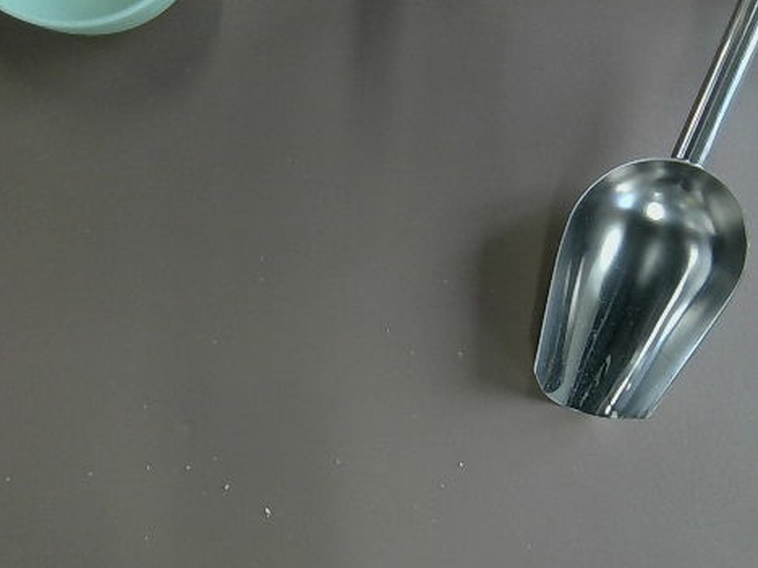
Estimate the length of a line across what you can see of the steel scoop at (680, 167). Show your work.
Actual size ≈ 22.1 cm
Edges: (598, 415), (729, 23)
Size in the image = √((729 - 598)² + (415 - 23)²) = 413 px
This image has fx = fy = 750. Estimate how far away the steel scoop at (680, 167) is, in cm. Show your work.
Depth = focal length × actual size / size in the image = 750 × 22.1 / 413 = 40.1 cm
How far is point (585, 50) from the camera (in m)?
0.439
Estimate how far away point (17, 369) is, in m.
0.425
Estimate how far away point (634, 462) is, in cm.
43.9
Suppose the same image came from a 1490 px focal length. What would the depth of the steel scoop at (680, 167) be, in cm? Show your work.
Depth = focal length × actual size / size in the image = 1490 × 22.1 / 413 = 79.7 cm
